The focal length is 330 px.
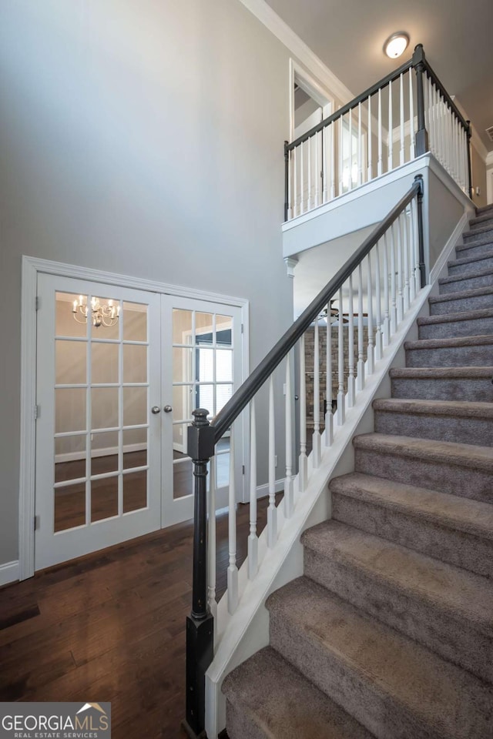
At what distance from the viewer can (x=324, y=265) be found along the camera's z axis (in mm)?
4105

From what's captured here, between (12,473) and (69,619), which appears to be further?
(12,473)

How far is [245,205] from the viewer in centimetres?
325

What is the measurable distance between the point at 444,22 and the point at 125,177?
4288 millimetres

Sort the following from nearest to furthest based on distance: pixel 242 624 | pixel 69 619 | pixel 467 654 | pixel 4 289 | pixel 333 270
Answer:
pixel 467 654
pixel 242 624
pixel 69 619
pixel 4 289
pixel 333 270

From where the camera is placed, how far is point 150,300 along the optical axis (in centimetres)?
256

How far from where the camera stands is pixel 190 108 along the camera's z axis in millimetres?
2838

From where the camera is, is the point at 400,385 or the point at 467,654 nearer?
the point at 467,654

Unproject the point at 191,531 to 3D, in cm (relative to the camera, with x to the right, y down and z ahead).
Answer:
(-43, 127, 255)

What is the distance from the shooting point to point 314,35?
12.5ft

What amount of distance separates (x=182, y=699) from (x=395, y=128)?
7173mm

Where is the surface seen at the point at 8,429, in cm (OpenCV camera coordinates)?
(-141, 35, 194)

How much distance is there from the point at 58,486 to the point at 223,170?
296 centimetres

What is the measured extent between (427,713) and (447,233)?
3.25 meters

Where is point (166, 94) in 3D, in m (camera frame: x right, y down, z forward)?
(-0.65, -2.26, 2.68)

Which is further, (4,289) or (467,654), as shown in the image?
(4,289)

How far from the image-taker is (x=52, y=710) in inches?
46.6

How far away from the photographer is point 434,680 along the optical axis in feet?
2.91

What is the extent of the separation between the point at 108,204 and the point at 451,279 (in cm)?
268

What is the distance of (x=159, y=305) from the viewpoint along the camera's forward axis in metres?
2.61

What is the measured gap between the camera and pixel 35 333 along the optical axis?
203 centimetres

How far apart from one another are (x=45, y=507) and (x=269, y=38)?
496 cm

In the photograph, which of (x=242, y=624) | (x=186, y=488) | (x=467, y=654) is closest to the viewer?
(x=467, y=654)
